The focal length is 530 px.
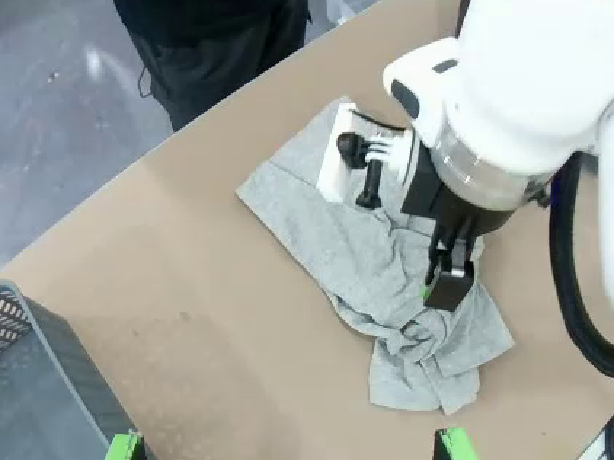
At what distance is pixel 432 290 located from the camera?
39.7 centimetres

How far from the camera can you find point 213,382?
0.529 metres

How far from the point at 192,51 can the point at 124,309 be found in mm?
432

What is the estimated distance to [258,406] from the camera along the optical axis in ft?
1.713

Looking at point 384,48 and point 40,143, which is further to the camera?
point 40,143

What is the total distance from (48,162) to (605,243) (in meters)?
1.675

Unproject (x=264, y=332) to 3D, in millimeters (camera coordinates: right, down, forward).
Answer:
(-45, 108, 547)

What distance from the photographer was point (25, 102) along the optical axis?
1.635 metres

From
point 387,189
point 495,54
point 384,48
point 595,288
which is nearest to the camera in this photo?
point 495,54

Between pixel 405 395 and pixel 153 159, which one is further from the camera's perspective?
pixel 153 159

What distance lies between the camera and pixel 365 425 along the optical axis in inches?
20.42

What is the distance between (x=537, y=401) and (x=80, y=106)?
1.614 metres

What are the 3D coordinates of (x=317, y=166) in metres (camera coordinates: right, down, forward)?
(0.012, -0.070, 0.576)

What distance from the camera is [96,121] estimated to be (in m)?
1.610

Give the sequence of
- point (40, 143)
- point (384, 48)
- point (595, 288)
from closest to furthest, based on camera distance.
point (595, 288)
point (384, 48)
point (40, 143)

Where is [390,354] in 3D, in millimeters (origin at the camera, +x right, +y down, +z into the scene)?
(87, 126, 525)

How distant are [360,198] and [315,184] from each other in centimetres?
20.2

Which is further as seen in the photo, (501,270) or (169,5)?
(169,5)

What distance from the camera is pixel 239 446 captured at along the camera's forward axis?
20.04 inches

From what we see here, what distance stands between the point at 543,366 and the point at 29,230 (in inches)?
58.53

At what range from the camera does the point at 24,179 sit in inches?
60.74

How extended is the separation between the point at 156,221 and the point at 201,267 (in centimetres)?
7.7

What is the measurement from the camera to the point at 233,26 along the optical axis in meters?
0.748
